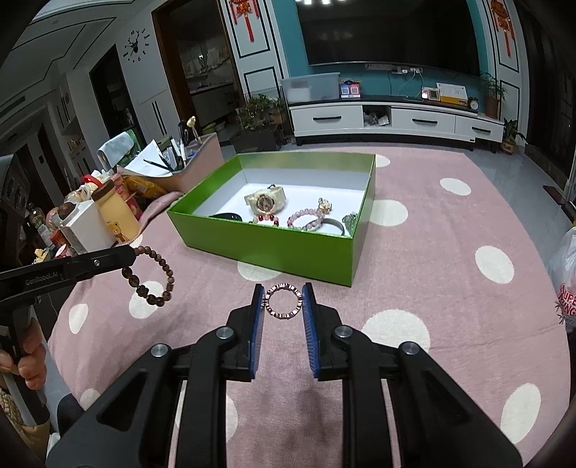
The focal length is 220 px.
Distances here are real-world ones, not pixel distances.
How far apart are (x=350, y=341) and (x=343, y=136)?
191.6 centimetres

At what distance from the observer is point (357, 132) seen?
162.9 cm

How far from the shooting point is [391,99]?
4.628 ft

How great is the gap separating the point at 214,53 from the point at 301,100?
2.863 meters

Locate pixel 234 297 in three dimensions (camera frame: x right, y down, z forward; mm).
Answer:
(-61, 76, 255)

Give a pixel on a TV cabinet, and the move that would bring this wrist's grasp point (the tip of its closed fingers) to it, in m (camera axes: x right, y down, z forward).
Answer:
(396, 120), offset (0.894, -0.949, 1.326)

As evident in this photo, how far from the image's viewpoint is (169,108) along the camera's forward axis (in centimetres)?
214.1

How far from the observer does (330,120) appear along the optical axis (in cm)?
162.0

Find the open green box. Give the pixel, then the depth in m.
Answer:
[269, 248], 0.246 m

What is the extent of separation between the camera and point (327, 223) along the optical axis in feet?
1.052

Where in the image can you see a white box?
[84, 230]

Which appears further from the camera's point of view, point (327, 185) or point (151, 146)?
point (151, 146)

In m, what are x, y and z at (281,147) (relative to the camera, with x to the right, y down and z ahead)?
(-0.031, -0.781, 1.906)

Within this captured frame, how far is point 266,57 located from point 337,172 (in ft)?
6.463

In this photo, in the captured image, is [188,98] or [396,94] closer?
[396,94]

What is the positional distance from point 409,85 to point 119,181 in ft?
7.198

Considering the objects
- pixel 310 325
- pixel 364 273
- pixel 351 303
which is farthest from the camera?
pixel 364 273

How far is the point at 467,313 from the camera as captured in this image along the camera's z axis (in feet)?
0.545

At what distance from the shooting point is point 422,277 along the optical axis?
0.218m

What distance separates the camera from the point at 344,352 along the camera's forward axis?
0.071 m
